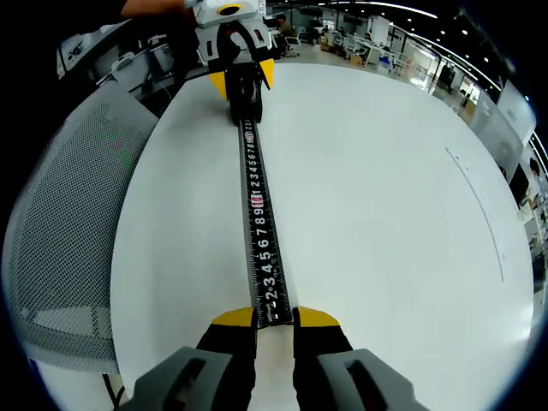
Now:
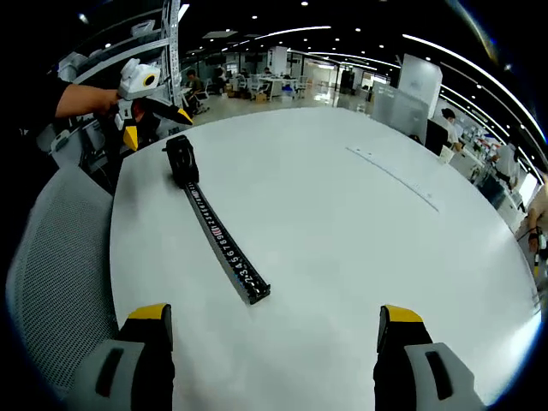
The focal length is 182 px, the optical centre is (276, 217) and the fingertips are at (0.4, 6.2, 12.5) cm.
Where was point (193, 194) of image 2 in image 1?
[245, 136]
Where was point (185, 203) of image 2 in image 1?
[232, 146]
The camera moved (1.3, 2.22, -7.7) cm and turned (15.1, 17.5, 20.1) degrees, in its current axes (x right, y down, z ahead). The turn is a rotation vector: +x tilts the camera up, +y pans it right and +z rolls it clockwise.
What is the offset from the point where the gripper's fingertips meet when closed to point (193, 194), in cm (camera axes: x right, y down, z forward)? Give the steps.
Match in image 1: (245, 136)
Lens distortion: too large to triangulate
Depth by eye: about 27.6 cm
Right of the camera: about -13.7 cm
Down from the camera: about -3.7 cm
From the fingertips = (right, down, depth) - fingertips = (-13.7, -3.7, 27.6) - (0.4, 6.2, 12.5) = (-14.1, -9.9, 15.1) cm
Would closing now pinch that exact spot? no
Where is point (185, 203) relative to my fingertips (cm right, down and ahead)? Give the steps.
Match in image 1: (232, 146)
Lens distortion: too large to triangulate
Depth by eye: about 27.2 cm
Right of the camera: about -14.9 cm
Down from the camera: about -2.3 cm
From the fingertips = (right, down, depth) - fingertips = (-14.9, -2.3, 27.2) - (0.4, 6.2, 12.5) = (-15.3, -8.5, 14.7) cm
Would closing now pinch that exact spot? no
